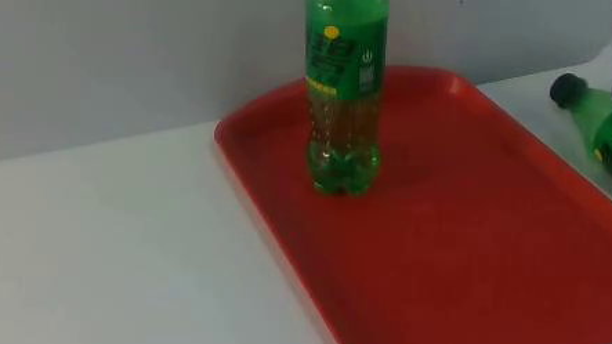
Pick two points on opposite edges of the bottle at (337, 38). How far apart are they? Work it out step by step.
True size: about 5.6 cm
Opposite edges: (307, 38), (386, 38)
Size in pixels = 386 - 307 = 79 px
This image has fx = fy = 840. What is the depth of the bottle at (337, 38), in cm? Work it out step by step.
Depth = focal length * true size / size in pixels = 840 * 5.6 / 79 = 59.5 cm
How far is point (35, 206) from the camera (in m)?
0.685
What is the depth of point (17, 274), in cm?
61.9
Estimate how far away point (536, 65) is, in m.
0.869
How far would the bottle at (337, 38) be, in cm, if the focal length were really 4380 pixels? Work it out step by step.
Depth = focal length * true size / size in pixels = 4380 * 5.6 / 79 = 310.5 cm
